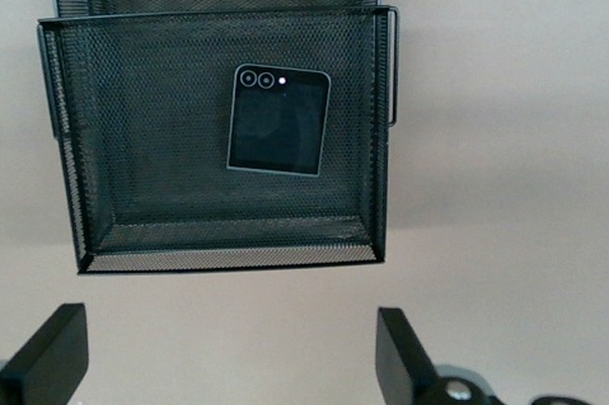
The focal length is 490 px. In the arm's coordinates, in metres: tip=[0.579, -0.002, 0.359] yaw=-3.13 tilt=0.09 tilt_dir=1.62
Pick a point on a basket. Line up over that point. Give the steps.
Basket: at (157, 208)
Where the gripper would land: (251, 158)
Gap right in the image ≈ -0.108 m
Gap up in the image ≈ -0.093 m
Image right, in the arm's axes = (cos(yaw), sin(yaw)) = (cos(-3.13), sin(-3.13)) = (-1.000, -0.012)
Image up, in the arm's axes = (-sin(yaw), cos(yaw)) = (0.012, -1.000)
Move = gap right × image right + gap up × image up = -0.108 × (-1.000, -0.012) + (-0.093) × (0.012, -1.000) = (0.107, 0.094) m
New position = tip + move = (0.579, -0.002) + (0.107, 0.094) = (0.686, 0.092) m
Length of the move = √(0.107² + 0.094²) = 0.142 m
Already lined up (within 0.02 m)? 0.142 ≥ 0.02, so no
